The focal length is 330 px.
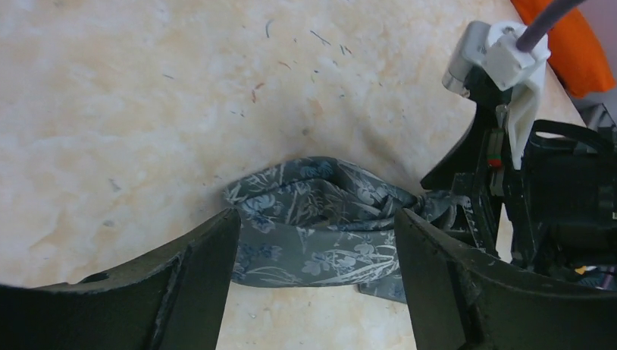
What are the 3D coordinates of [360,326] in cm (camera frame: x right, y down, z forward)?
(4.5, 13.0, 27.9)

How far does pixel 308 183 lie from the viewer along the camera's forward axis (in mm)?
232

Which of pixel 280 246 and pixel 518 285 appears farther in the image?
pixel 280 246

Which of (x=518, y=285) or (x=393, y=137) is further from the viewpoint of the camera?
(x=393, y=137)

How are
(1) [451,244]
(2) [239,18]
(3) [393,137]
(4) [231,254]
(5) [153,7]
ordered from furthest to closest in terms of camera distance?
(3) [393,137] → (2) [239,18] → (5) [153,7] → (4) [231,254] → (1) [451,244]

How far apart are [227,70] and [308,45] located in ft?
0.289

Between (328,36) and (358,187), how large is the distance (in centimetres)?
17.4

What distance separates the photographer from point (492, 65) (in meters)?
0.155

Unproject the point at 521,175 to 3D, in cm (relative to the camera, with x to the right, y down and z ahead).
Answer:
(12.1, 0.0, 18.2)

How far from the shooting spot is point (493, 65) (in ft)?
0.507

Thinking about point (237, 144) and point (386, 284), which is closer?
point (237, 144)

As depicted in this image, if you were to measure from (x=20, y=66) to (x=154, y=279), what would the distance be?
0.741 feet

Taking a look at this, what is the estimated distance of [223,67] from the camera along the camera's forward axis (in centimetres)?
27.4

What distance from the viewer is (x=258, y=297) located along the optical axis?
0.813 feet

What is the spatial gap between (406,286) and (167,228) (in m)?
0.172

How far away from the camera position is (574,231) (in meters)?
0.374

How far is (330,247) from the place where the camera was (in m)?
0.204

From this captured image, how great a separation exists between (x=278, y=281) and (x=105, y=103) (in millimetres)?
171

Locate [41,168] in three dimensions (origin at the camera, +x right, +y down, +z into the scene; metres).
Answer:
(-0.168, -0.004, 0.207)

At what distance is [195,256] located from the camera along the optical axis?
0.097 meters

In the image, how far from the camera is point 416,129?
356mm

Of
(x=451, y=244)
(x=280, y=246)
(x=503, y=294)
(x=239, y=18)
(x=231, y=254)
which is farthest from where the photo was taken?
(x=239, y=18)

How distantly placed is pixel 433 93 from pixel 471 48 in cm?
22.9
